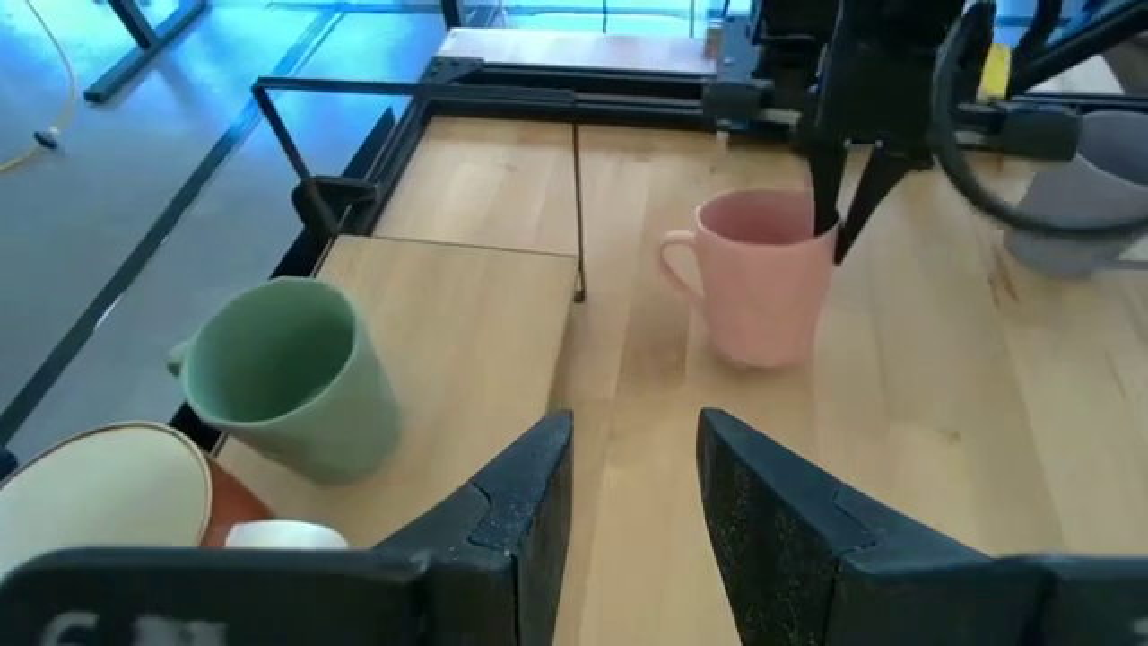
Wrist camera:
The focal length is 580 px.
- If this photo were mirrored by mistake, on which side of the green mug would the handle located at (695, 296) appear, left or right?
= left
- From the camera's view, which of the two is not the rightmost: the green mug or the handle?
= the green mug
